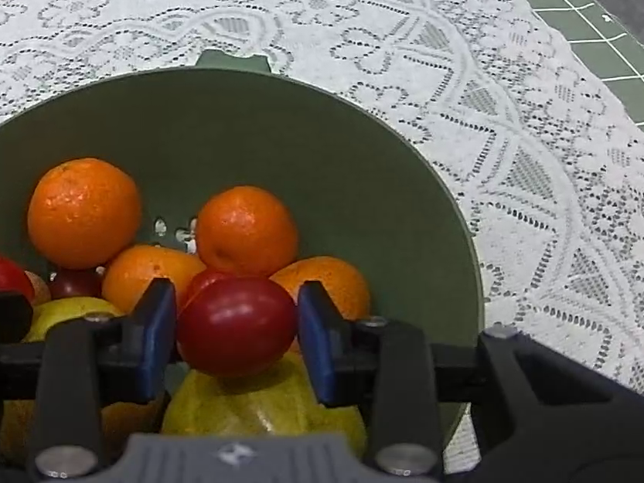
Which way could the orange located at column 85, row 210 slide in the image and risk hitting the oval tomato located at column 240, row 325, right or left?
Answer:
right
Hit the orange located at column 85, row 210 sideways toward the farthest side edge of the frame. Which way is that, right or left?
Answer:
right
